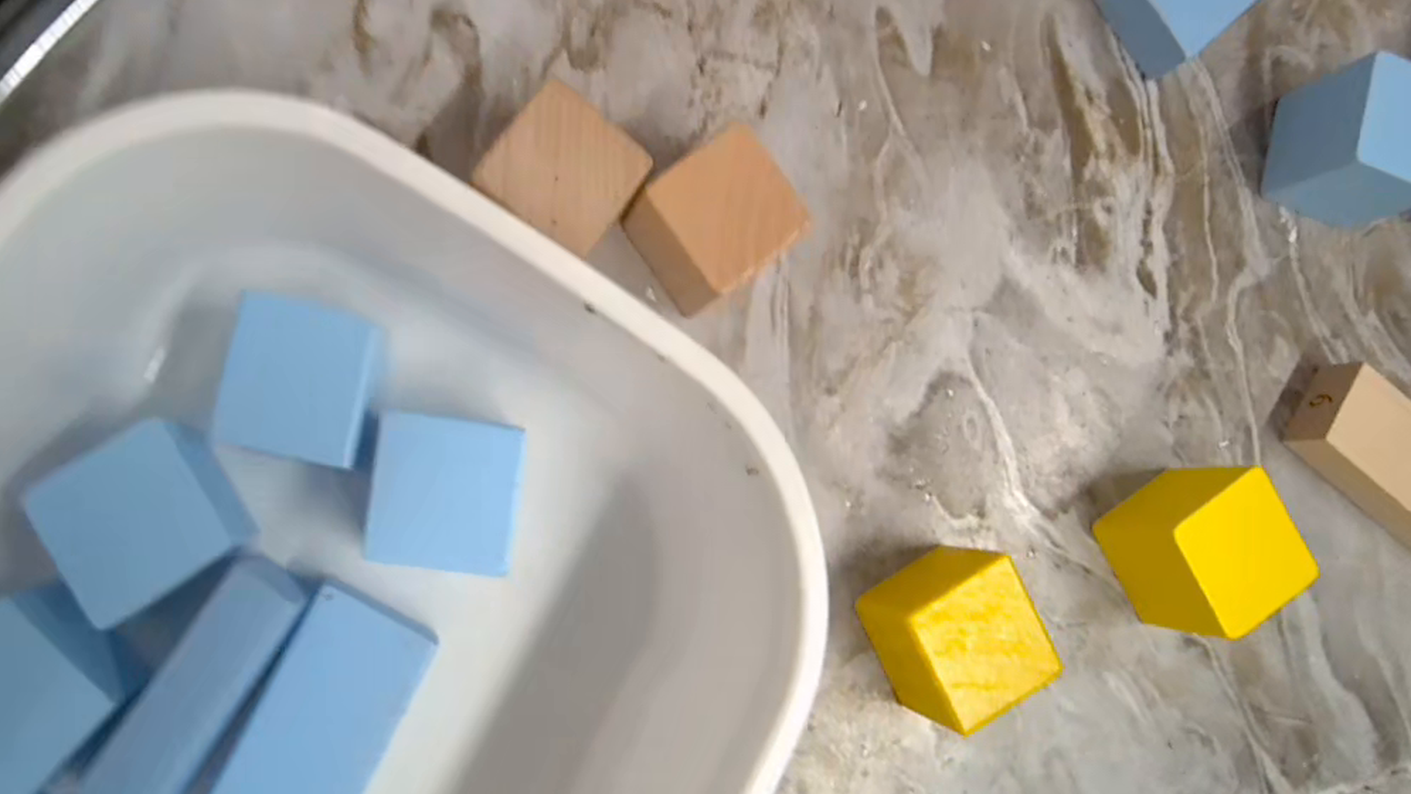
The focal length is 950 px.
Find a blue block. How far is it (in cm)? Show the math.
Location: (139, 513)
Edge pixels: (96, 448), (180, 585)
Size in the image = sqrt((180 - 96)^2 + (585 - 448)^2) = 161 px
True size: about 3.0 cm
Depth = focal length * true size / size in the image = 950 * 3.0 / 161 = 17.7 cm
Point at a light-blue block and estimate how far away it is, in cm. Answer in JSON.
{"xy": [357, 655], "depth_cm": 20.5}
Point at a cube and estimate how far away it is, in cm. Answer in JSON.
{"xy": [1207, 549], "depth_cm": 22.7}
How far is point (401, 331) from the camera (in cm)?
22.5
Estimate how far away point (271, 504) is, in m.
0.22
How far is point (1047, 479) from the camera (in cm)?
25.4
